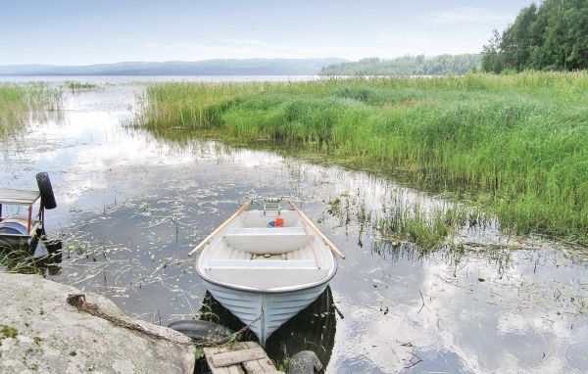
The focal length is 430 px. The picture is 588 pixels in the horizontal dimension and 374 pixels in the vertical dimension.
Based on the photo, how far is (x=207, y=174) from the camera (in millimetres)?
11930

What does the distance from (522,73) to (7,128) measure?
2539 centimetres

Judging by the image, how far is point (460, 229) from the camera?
780cm

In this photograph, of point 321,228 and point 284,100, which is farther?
point 284,100

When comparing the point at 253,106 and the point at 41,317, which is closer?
the point at 41,317

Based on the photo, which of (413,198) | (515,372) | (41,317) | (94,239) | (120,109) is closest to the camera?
(41,317)

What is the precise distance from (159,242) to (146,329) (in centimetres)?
344

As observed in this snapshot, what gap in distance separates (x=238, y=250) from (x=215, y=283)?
190cm

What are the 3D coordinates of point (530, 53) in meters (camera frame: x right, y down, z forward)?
(26.51, -14.99, 48.59)

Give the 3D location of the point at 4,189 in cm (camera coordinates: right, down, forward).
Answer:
(-508, 4, 761)

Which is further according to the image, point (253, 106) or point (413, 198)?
point (253, 106)

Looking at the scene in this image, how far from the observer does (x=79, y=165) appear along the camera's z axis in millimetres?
13047

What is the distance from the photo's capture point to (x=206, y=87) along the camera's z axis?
74.5 feet

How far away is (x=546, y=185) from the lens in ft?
27.3

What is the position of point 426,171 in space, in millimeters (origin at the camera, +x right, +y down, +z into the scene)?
(3518, -402, 11492)

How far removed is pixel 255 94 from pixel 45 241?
1533 cm

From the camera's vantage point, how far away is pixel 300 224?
23.7 feet

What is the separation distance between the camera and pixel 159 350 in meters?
3.97

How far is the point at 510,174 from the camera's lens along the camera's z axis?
961 cm

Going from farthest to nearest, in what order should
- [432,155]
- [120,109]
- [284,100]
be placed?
1. [120,109]
2. [284,100]
3. [432,155]

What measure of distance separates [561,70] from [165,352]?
4769cm

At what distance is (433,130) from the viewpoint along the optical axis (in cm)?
1238

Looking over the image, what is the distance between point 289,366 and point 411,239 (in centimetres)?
385
